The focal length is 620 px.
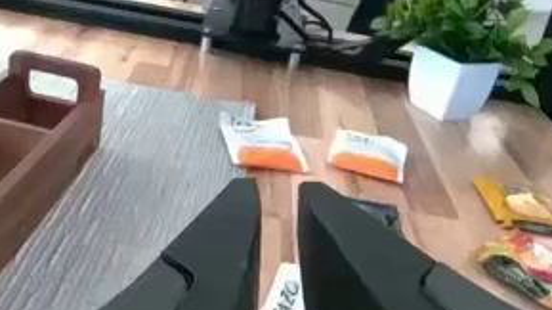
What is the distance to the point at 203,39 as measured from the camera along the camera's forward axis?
29.85 inches

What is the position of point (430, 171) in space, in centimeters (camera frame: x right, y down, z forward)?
(14.2, 1.4, 58.8)

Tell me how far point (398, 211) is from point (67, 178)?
25.4 centimetres

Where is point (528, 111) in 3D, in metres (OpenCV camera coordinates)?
(0.321, -0.056, 0.811)

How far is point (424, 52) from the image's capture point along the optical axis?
725 millimetres

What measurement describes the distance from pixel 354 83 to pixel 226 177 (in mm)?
322

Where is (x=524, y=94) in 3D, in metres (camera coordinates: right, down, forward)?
(0.307, -0.076, 0.785)

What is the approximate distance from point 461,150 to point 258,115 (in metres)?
0.211

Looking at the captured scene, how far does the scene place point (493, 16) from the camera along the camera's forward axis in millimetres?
725

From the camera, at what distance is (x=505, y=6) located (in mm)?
730

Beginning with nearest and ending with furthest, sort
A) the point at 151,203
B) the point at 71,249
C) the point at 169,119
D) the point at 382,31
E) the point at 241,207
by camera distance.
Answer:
the point at 241,207
the point at 71,249
the point at 151,203
the point at 169,119
the point at 382,31

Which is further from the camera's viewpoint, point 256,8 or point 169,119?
point 256,8

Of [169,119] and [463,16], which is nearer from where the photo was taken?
[169,119]

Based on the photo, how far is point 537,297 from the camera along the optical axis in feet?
1.426

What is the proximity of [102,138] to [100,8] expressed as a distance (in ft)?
1.128

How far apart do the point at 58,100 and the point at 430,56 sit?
1.422 feet

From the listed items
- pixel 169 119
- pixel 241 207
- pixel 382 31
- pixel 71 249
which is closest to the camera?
pixel 241 207

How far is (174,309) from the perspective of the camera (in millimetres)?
63

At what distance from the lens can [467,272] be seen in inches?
17.61

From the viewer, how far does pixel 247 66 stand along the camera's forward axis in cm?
73.0

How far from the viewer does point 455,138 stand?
2.197 feet

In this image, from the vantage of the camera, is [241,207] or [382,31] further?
[382,31]

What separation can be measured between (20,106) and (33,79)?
42 millimetres
